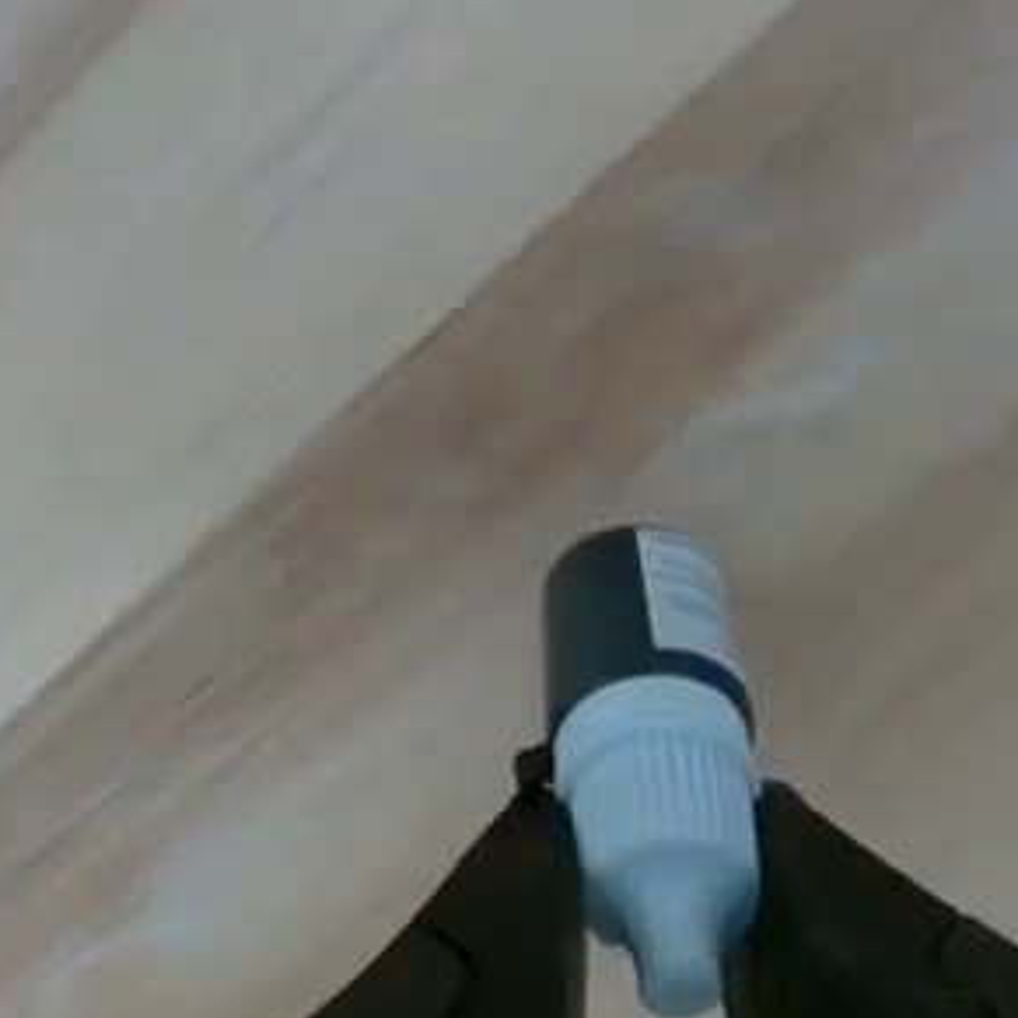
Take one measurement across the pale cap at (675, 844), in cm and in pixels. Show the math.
Physical span ≈ 2.5 cm
Opposite edges: (629, 679), (718, 999)
Span in pixels = √((718 − 629)² + (999 − 679)²) = 332 px
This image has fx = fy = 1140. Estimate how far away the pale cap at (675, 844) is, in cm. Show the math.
Distance = focal length × physical span ÷ span in pixels = 1140 × 2.5 ÷ 332 = 8.6 cm
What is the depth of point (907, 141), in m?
0.107
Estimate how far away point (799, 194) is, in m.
0.109
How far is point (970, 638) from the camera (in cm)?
12.1
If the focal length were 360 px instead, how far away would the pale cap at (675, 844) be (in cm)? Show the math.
Distance = focal length × physical span ÷ span in pixels = 360 × 2.5 ÷ 332 = 2.7 cm
